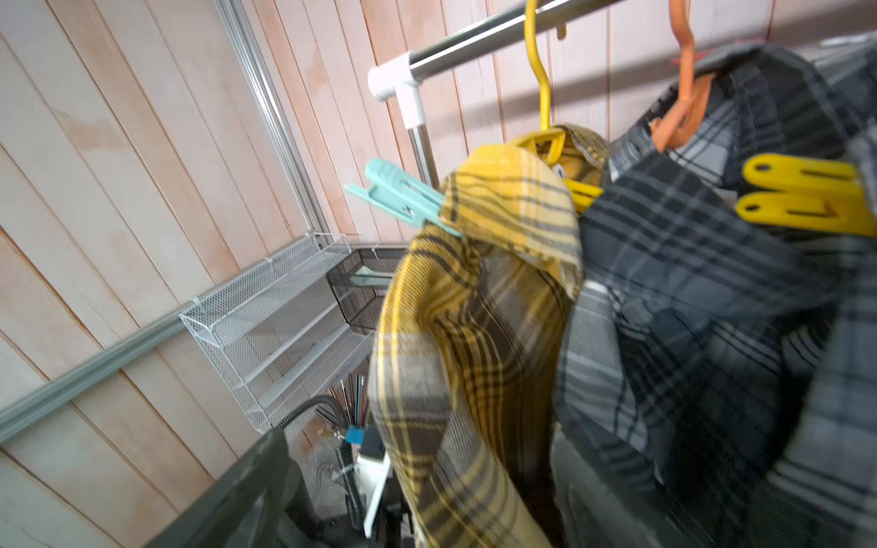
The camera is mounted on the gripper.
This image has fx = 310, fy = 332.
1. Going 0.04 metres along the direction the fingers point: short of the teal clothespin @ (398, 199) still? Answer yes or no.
Yes.
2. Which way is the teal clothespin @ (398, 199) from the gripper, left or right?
Left.
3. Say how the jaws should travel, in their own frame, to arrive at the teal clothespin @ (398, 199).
Left 0.014 metres, then up 0.046 metres, then forward 0.103 metres.
